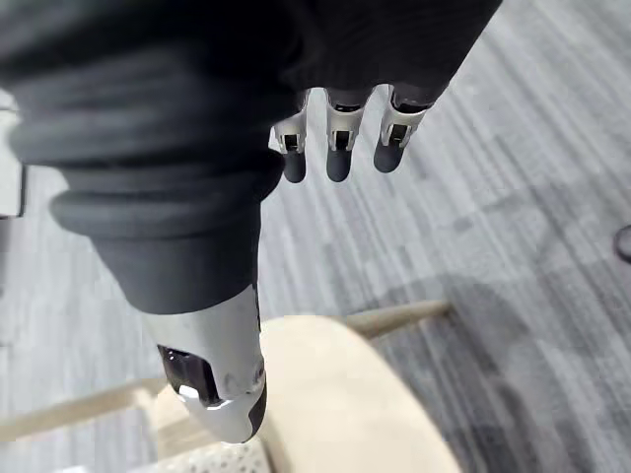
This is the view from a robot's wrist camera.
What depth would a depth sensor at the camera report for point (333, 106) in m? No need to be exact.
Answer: 0.13 metres
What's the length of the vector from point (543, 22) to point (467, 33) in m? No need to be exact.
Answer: 0.67 metres
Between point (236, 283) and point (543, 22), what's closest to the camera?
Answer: point (236, 283)
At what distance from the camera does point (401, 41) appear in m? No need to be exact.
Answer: 0.06 metres
